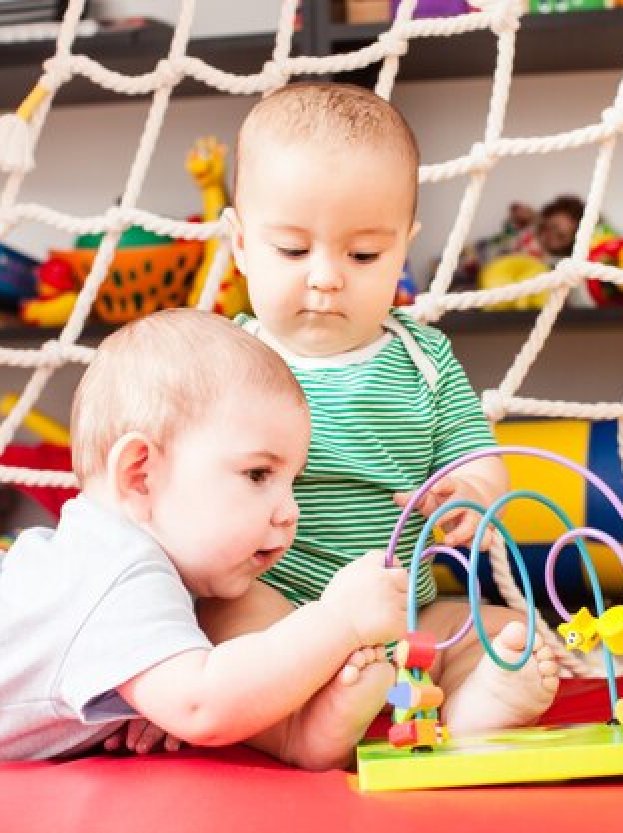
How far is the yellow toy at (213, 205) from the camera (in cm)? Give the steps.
Opposite edges: (200, 137), (224, 315)
Real size ≈ 24.4 cm
Apparent size = √((224 - 200)² + (315 - 137)²) = 180 px
Focal length ≈ 1540 px
Distance from the camera = focal length × real size / apparent size = 1540 × 24.4 / 180 = 208.8 cm
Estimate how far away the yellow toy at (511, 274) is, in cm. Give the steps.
Opposite edges: (481, 268), (550, 268)
Real size ≈ 9.5 cm
Apparent size = 550 - 481 = 69 px
Distance from the camera = focal length × real size / apparent size = 1540 × 9.5 / 69 = 212.0 cm
